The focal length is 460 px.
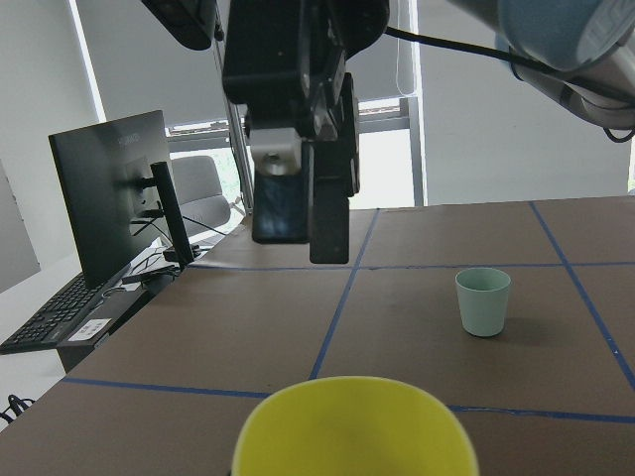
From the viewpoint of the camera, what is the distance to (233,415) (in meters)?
0.593

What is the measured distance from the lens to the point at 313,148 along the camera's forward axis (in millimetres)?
173

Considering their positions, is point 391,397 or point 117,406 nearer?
point 391,397

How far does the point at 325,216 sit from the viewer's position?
24.6 centimetres

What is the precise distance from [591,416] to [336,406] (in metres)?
0.484

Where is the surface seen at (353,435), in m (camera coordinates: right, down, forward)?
(0.013, 0.070, 0.165)

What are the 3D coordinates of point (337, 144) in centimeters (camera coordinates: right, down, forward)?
(1.0, -4.9, 23.5)

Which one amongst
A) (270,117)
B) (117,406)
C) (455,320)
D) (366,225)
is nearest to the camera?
(270,117)

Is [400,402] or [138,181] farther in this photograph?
[138,181]

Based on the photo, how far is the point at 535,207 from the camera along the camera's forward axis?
1.159 meters

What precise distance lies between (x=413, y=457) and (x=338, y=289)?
2.366 feet

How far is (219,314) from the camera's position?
85.0cm

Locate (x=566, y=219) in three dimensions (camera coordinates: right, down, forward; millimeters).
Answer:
(571, -47, 1058)

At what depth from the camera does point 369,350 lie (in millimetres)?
688

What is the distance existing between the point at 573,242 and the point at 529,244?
0.085 metres

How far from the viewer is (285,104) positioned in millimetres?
155

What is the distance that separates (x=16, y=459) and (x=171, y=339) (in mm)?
274

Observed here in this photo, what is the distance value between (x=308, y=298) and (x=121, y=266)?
1.458 ft

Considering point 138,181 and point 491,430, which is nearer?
point 491,430

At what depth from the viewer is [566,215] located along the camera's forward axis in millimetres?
1084

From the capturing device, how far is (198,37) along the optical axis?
0.261 meters

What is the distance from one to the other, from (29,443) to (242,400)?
0.905 feet

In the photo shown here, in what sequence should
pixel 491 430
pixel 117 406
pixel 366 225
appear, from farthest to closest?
1. pixel 366 225
2. pixel 117 406
3. pixel 491 430
